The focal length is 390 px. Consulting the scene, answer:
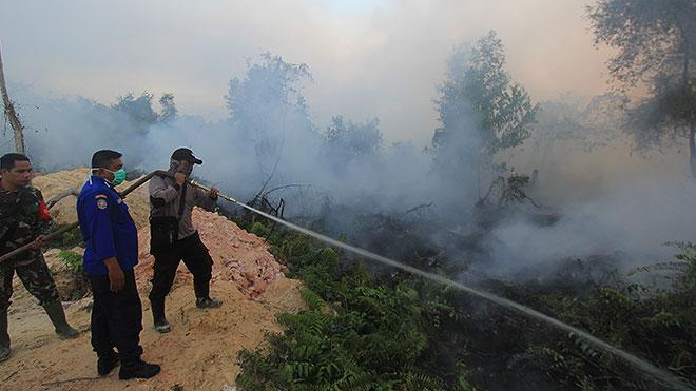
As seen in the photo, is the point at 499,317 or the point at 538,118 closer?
the point at 499,317

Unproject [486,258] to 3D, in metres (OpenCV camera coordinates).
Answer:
(3.10, 1.41, 8.79)

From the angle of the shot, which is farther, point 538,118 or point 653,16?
point 538,118

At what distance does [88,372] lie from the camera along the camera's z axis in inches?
138

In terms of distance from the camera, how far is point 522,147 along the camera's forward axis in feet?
78.0

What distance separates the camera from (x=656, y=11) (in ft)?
36.4

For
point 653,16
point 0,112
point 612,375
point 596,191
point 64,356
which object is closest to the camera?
point 64,356

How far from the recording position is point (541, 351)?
5.15m

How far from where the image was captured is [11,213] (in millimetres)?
3709

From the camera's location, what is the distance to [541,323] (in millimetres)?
5922

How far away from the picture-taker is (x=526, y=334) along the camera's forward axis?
18.9ft

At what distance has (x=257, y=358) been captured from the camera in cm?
356

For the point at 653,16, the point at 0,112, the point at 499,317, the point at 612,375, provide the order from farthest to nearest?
the point at 0,112, the point at 653,16, the point at 499,317, the point at 612,375

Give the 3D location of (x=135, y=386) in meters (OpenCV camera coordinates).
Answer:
(-1.80, 1.62, 3.25)

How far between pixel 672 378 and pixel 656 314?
2.99 ft

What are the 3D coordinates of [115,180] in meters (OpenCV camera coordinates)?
(-2.11, -0.13, 3.45)

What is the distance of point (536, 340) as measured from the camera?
561 cm

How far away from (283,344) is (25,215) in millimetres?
2898

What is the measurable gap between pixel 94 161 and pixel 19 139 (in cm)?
751

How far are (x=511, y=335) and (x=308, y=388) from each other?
151 inches

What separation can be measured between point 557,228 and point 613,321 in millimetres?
5662

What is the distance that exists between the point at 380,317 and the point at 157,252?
2.79 metres

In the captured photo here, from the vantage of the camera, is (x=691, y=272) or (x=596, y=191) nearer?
(x=691, y=272)
